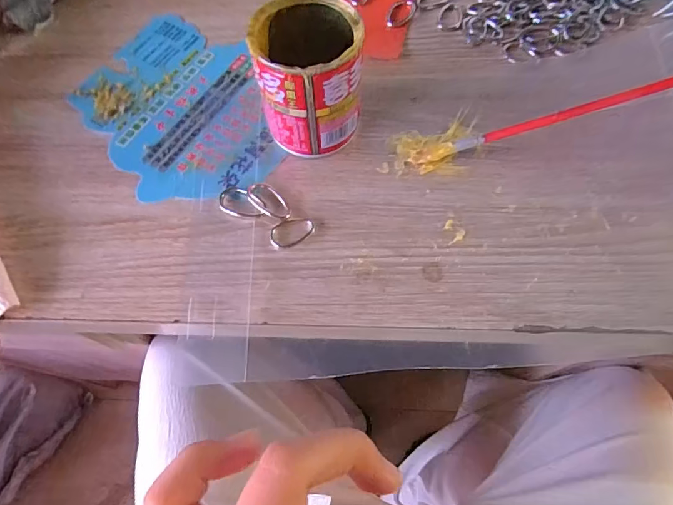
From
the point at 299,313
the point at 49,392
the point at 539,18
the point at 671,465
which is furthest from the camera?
the point at 49,392

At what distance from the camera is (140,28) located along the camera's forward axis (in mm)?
353

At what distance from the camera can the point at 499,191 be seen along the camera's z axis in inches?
10.92

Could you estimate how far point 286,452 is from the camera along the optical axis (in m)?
0.107

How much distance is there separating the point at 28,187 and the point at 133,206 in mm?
78

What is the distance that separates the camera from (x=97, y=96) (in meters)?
0.316

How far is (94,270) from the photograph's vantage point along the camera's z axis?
257 mm

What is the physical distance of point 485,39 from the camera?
0.334 meters

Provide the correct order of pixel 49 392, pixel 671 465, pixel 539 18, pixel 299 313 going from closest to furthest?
pixel 299 313
pixel 539 18
pixel 671 465
pixel 49 392

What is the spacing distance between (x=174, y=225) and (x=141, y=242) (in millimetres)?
23

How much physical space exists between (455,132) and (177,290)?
211 mm

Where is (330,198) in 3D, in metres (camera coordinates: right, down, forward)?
(-0.004, -0.035, 0.277)

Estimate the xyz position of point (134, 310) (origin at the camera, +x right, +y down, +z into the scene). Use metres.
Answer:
(-0.120, 0.035, 0.245)

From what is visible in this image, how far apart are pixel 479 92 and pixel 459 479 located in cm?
53.7

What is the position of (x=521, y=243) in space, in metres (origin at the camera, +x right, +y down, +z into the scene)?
(0.114, -0.005, 0.259)

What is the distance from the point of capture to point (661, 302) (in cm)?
24.1

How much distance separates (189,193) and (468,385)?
67.4cm

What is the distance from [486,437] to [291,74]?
552mm

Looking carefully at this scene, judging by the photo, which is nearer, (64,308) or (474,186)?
(64,308)

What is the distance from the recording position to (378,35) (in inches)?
13.26

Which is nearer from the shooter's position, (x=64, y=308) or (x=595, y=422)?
(x=64, y=308)

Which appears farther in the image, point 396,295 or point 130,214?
point 130,214

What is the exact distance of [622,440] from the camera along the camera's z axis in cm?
42.8
